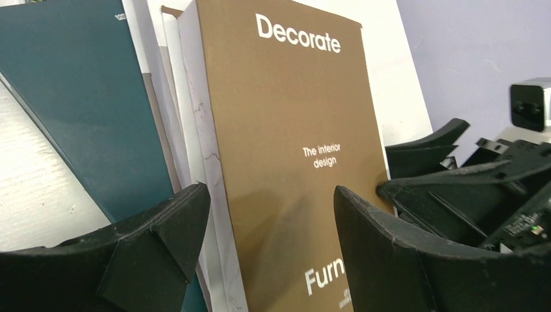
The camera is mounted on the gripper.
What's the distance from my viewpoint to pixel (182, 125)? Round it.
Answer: About 15 cm.
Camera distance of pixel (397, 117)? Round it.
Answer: It's roughly 54 cm from the lens.
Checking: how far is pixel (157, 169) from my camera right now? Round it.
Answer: It's roughly 19 cm from the lens.
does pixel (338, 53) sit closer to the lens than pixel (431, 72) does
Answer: Yes
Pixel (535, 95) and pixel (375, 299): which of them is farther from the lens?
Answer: Pixel (535, 95).
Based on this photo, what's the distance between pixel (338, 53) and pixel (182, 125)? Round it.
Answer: My estimate is 12 cm.
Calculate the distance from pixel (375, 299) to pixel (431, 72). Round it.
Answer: Straight line: 67 cm.
